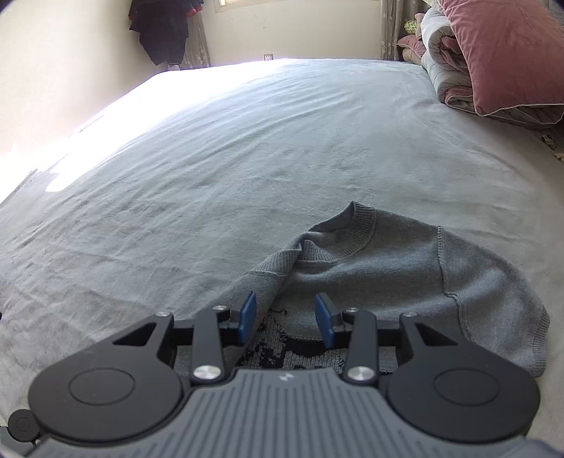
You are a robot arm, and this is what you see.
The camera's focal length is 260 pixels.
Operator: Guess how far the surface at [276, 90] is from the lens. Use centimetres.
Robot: 71.7
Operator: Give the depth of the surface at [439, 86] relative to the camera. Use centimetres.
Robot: 59.5
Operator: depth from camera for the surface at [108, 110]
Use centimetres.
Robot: 95.3
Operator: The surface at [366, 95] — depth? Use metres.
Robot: 0.635
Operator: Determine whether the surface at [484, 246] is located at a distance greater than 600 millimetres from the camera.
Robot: No
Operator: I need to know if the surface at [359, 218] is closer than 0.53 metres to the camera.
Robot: Yes
